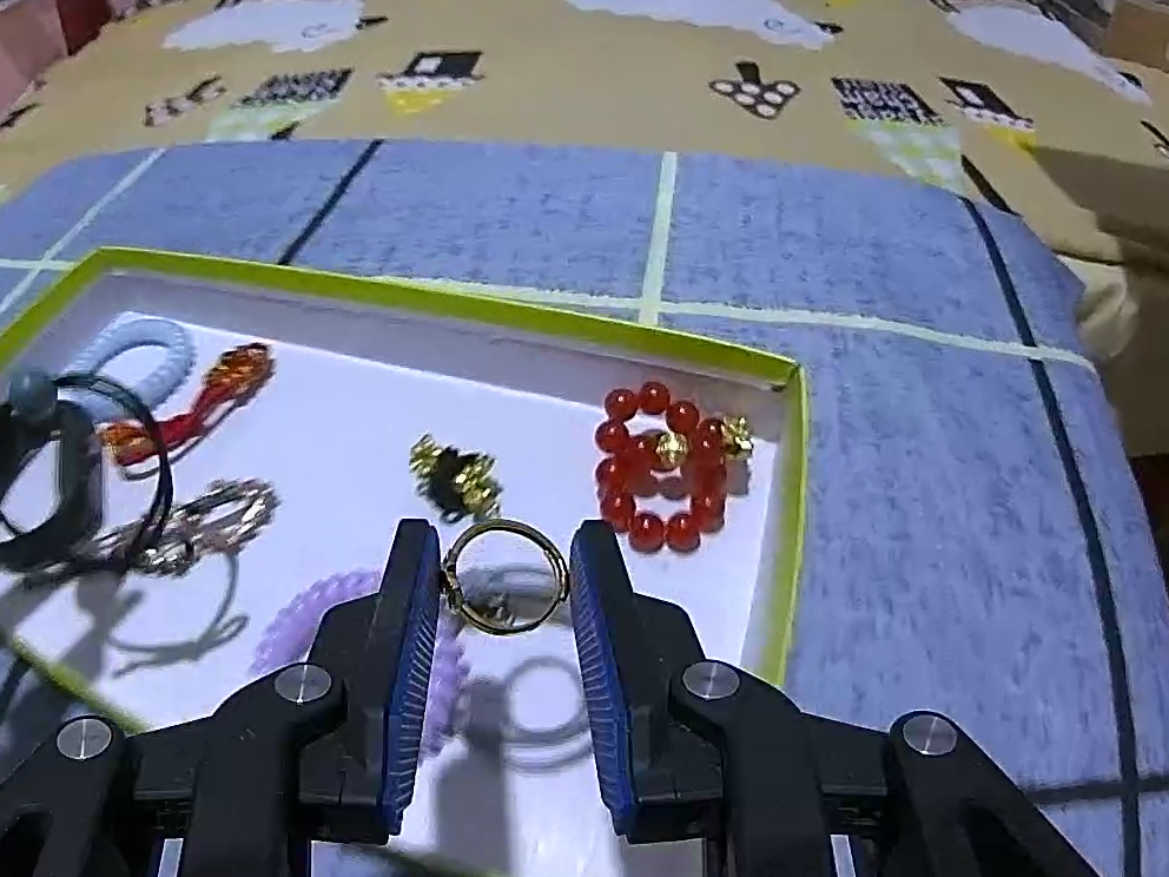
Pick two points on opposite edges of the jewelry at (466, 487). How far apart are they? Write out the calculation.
Real span ≈ 2.7 cm
Opposite edges: (411, 468), (498, 499)
Span in the image = √((498 − 411)² + (499 − 468)²) = 92 px
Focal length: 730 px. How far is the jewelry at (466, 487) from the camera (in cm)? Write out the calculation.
Distance from the camera = focal length × real span ÷ span in the image = 730 × 2.7 ÷ 92 = 21.4 cm
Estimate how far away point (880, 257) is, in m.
0.273
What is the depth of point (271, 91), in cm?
64.8
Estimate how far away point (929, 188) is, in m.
0.312
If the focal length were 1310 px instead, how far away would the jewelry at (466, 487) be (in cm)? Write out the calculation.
Distance from the camera = focal length × real span ÷ span in the image = 1310 × 2.7 ÷ 92 = 38.4 cm
